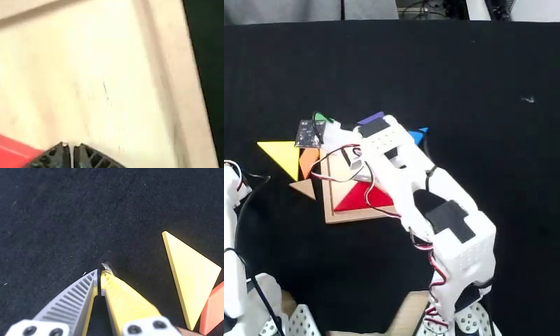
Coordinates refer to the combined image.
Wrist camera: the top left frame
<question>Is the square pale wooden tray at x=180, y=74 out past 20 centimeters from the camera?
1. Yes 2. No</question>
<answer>2</answer>
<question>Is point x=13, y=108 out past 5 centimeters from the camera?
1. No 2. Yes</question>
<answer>2</answer>
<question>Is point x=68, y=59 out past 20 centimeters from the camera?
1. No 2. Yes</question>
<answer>1</answer>
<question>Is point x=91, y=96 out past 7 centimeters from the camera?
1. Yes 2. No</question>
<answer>1</answer>
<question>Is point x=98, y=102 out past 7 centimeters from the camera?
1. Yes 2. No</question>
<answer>1</answer>
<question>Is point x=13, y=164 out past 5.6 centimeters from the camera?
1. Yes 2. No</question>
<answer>1</answer>
